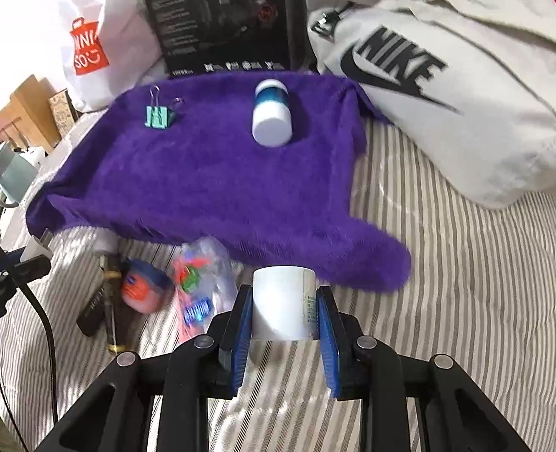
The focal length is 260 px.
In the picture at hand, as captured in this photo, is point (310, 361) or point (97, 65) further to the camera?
point (97, 65)

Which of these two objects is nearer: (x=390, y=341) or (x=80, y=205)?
(x=390, y=341)

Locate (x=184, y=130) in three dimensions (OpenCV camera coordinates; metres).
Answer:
(-0.108, -0.109, 0.270)

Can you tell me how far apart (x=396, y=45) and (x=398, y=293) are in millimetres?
206

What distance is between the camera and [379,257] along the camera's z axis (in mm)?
147

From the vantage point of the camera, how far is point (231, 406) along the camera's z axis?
133 millimetres

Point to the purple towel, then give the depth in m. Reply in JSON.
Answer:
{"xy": [213, 177], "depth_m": 0.225}

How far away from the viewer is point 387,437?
0.126 feet

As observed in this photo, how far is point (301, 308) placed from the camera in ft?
0.32

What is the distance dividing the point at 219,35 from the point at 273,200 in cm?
26.8

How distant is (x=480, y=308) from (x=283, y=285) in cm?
15.8

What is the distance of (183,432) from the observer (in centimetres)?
4.0

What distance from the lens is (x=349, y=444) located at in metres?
0.11

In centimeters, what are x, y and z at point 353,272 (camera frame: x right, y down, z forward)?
(4.6, 2.8, 15.2)

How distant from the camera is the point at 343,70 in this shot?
0.24 metres

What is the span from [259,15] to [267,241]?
11.56 inches

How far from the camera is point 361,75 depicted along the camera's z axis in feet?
0.72

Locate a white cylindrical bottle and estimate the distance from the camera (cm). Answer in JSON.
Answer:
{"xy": [282, 303], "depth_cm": 9.8}

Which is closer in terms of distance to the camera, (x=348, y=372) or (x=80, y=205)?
(x=348, y=372)
